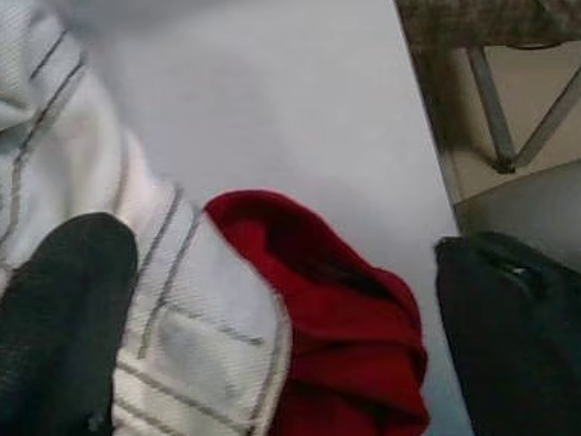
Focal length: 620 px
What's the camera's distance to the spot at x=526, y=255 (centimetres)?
9 centimetres.

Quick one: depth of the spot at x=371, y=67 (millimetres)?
246 millimetres.

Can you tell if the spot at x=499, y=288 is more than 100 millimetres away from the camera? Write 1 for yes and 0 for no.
0

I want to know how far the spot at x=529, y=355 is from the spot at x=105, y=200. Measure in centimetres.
8 centimetres.

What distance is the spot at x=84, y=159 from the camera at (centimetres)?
12 centimetres.

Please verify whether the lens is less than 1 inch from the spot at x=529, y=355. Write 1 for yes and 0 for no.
0

